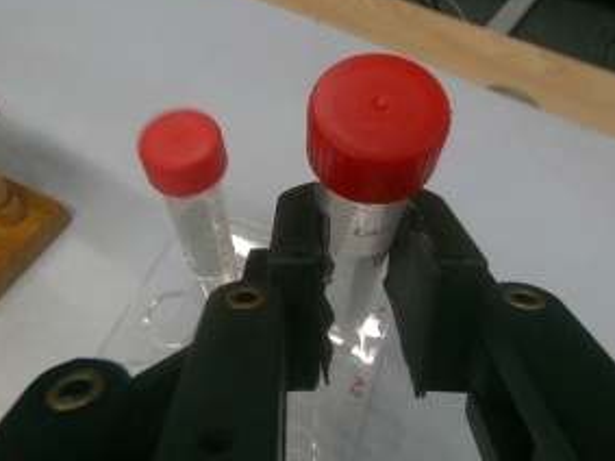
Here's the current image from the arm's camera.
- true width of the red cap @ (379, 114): 1.6cm
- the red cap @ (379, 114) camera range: 5.5cm
